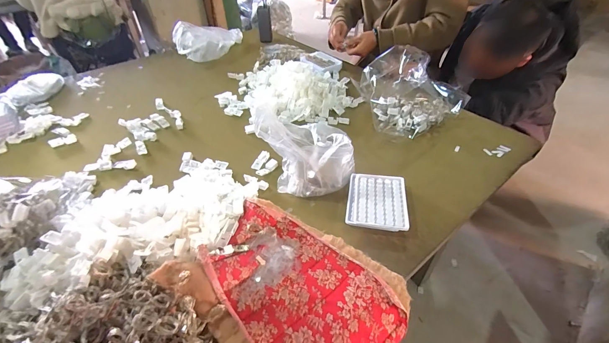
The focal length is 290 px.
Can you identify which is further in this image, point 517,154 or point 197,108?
point 197,108

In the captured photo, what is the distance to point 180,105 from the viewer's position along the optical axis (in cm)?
87.6

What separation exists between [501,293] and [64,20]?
2.634m

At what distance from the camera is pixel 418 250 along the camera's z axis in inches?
19.35

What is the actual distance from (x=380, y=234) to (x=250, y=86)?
0.621 metres

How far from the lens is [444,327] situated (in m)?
1.081

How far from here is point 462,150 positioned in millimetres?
686

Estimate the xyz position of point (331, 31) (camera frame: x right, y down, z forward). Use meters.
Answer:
(0.099, -0.513, 1.070)

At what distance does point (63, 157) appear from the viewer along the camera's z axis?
70.7cm

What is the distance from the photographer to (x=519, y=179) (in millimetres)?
1703

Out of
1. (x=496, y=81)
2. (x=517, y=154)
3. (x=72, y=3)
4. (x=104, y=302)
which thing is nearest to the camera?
(x=104, y=302)

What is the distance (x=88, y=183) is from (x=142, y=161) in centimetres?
10.9

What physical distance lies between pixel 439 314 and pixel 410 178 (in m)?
0.785

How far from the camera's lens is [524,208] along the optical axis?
1432 millimetres

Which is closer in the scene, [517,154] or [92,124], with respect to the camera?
[517,154]

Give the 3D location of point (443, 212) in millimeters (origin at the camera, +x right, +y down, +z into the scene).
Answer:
(259, 76, 543)

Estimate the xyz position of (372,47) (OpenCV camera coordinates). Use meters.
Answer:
(0.238, -0.436, 1.027)

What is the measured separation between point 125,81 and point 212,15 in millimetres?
1850

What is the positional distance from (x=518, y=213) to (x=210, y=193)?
1.511 metres

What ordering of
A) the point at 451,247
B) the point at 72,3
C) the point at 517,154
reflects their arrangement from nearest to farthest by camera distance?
the point at 517,154, the point at 451,247, the point at 72,3

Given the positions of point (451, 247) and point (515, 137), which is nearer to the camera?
point (515, 137)

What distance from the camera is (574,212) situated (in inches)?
58.45

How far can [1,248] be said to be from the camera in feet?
1.510
